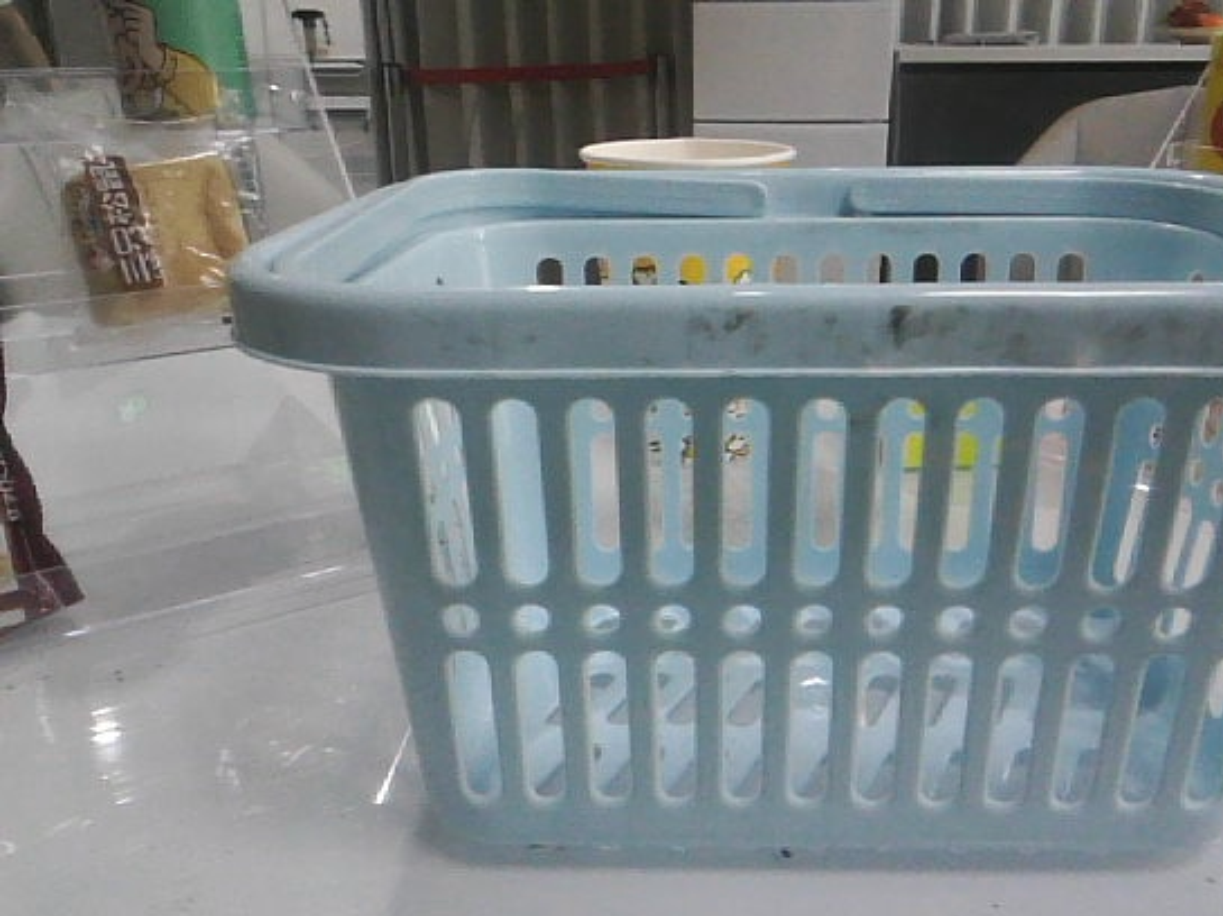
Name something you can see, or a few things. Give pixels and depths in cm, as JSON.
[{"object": "clear acrylic display shelf", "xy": [155, 461], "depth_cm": 66.8}, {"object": "grey armchair", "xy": [1132, 124], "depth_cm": 163.6}, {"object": "green cartoon drink bottle", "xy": [185, 61], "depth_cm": 56.2}, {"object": "yellow popcorn paper cup", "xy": [683, 153], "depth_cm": 68.0}]
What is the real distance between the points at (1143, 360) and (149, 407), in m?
0.71
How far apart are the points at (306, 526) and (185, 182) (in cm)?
17.8
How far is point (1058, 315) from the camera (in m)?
0.24
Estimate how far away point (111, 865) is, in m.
0.34
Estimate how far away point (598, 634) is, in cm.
30.0
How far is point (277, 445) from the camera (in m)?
0.69
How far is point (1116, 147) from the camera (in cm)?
163.2
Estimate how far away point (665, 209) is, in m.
0.45
